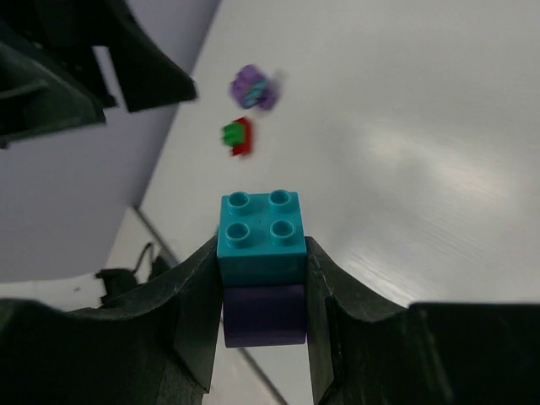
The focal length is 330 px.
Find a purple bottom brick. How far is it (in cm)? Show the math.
Location: (261, 315)
Edge pixels: (263, 287), (266, 345)
Apparent size = √((266 − 263)² + (345 − 287)²) = 58 px
Physical size ≈ 2.2 cm
Depth = focal length × physical size / apparent size = 330 × 2.2 / 58 = 12.5 cm
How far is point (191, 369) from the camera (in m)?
0.085
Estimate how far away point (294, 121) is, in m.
0.496
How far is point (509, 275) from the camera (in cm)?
29.6
